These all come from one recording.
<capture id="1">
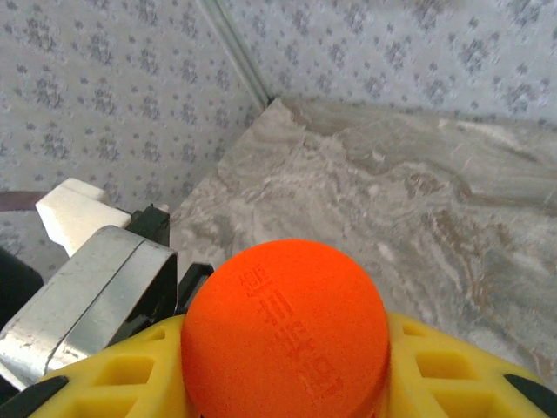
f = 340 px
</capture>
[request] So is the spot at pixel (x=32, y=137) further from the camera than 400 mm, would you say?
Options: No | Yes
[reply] Yes
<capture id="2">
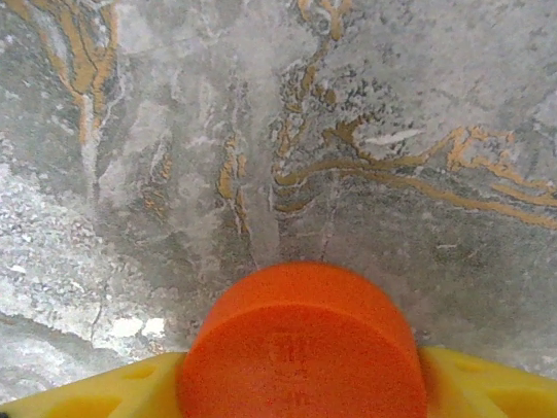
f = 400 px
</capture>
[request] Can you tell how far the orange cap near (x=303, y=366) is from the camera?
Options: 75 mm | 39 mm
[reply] 75 mm
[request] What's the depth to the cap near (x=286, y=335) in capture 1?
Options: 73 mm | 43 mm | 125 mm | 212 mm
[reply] 73 mm
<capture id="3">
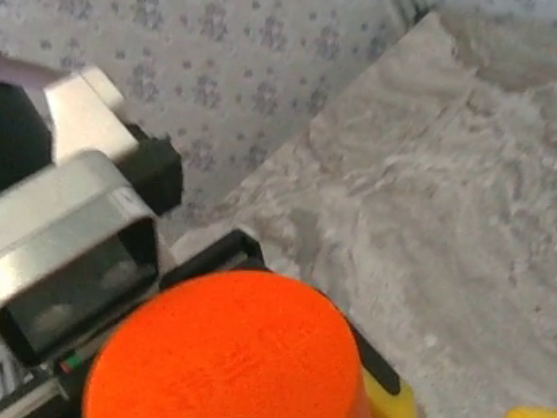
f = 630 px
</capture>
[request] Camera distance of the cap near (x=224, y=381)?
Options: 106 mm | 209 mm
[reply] 106 mm
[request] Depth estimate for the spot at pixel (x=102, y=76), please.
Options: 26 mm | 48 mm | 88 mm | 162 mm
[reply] 162 mm
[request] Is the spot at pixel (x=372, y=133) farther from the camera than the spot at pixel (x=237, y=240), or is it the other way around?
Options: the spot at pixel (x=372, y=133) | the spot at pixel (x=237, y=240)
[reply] the spot at pixel (x=372, y=133)
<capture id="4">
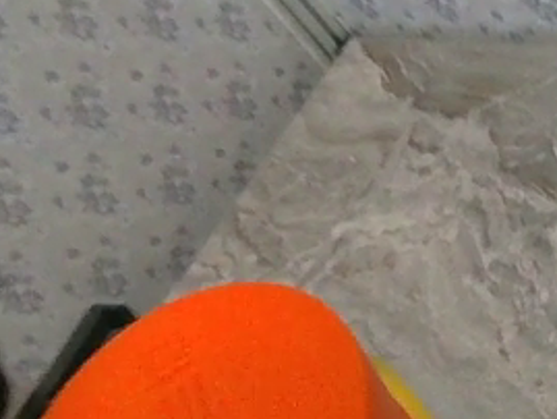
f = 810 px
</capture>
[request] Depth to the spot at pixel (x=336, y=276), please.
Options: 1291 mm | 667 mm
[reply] 667 mm
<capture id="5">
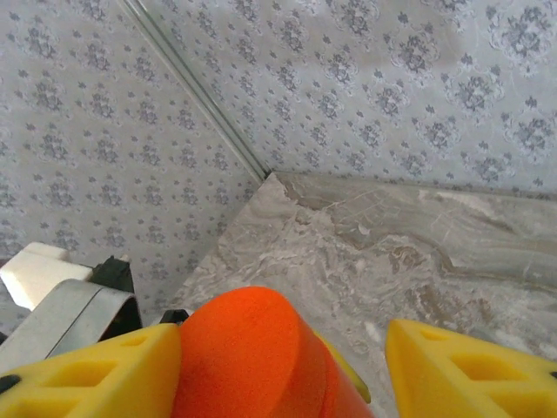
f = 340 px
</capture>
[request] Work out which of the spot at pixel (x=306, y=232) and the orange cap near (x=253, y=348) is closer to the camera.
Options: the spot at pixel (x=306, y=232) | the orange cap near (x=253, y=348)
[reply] the orange cap near (x=253, y=348)
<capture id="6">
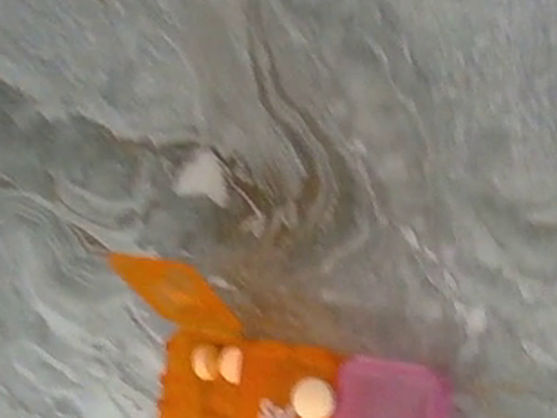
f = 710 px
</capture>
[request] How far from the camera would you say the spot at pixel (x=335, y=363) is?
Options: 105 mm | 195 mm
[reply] 195 mm
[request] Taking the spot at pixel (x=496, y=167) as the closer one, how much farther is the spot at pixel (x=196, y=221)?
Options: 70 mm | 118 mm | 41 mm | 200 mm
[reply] 41 mm
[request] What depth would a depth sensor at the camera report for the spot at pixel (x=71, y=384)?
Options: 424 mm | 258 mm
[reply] 258 mm
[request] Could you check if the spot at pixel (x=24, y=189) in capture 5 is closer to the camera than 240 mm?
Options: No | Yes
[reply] No
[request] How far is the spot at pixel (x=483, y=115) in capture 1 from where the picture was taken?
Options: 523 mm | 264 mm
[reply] 523 mm
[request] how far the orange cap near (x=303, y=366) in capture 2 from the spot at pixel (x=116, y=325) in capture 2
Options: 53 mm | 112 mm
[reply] 53 mm
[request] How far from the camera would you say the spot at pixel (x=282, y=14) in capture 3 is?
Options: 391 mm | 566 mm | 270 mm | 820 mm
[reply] 820 mm
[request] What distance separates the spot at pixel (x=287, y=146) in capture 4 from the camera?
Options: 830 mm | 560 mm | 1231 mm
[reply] 830 mm
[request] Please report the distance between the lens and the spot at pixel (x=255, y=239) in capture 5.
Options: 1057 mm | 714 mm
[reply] 714 mm
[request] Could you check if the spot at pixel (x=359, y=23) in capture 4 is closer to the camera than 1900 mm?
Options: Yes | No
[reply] Yes
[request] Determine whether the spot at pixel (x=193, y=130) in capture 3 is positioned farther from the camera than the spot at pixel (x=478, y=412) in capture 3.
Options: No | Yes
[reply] Yes
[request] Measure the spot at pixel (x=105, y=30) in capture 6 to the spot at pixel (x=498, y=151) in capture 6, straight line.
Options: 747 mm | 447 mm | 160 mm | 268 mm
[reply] 160 mm
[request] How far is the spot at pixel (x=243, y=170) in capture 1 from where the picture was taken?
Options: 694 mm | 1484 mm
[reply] 694 mm
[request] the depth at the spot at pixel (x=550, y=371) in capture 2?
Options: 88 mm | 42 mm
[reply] 88 mm
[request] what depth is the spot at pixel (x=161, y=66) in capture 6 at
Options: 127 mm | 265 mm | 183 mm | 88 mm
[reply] 265 mm
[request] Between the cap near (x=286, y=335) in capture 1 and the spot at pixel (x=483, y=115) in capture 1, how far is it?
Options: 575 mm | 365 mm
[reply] 575 mm
